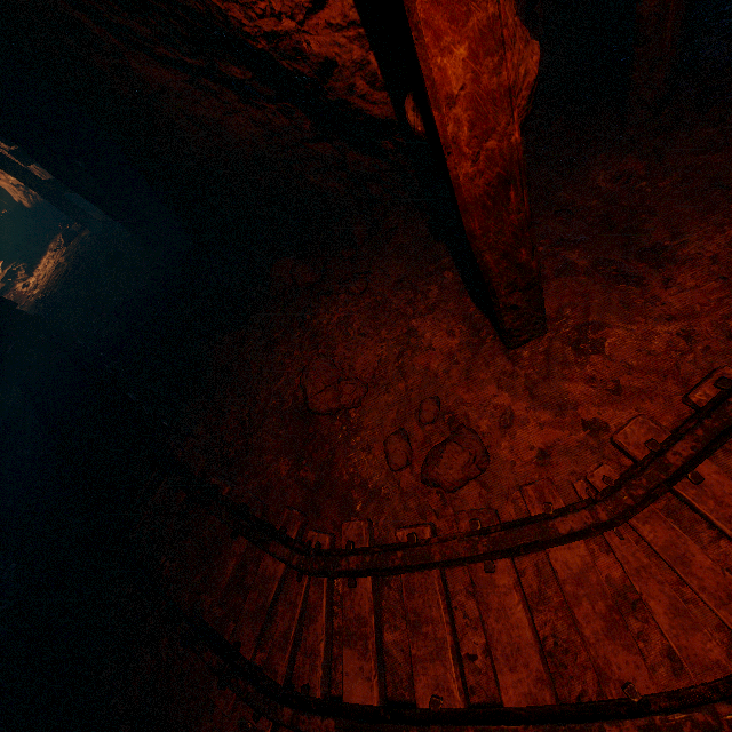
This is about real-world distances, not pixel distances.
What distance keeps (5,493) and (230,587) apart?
395cm

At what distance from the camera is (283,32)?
1882 millimetres

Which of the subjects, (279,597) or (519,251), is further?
(279,597)

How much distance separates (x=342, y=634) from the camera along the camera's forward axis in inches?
81.0

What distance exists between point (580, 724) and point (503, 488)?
38.4 inches

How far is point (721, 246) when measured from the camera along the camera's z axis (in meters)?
2.07

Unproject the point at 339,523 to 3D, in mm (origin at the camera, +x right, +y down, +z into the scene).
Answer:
(-177, 1036, 2412)

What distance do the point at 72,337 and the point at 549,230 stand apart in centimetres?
635

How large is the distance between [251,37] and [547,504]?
9.51 ft

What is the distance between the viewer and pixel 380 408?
260 centimetres

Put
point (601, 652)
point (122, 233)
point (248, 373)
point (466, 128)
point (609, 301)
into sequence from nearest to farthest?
point (466, 128), point (601, 652), point (609, 301), point (248, 373), point (122, 233)

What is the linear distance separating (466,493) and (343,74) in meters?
2.51

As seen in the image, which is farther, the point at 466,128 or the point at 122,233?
the point at 122,233

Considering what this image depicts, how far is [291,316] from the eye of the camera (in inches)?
129

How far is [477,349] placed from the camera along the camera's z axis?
252 cm

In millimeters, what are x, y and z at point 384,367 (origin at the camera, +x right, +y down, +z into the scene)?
(139, 13, 2699)

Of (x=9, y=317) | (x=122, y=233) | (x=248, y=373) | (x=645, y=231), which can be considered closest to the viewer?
(x=645, y=231)

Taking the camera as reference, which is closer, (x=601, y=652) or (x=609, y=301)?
(x=601, y=652)

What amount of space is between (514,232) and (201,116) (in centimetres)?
309

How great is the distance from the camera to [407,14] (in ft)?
2.92

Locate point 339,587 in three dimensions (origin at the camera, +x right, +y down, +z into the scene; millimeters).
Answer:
(-169, 1391, 2301)

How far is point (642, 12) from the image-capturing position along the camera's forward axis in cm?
210

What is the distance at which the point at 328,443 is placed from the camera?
2658mm
